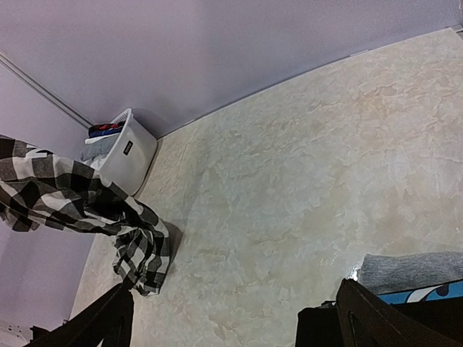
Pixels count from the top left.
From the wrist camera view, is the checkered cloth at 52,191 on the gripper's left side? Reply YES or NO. YES.
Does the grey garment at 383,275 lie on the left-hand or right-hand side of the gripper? Right.
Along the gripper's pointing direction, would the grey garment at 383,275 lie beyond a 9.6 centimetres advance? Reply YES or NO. NO.
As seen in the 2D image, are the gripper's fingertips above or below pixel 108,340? Above.
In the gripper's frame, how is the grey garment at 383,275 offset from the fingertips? Right by 14.1 centimetres; down by 7.9 centimetres; forward by 6.8 centimetres.
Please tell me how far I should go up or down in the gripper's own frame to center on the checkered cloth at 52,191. Down by 5.4 centimetres.
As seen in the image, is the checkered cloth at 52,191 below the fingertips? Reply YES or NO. NO.
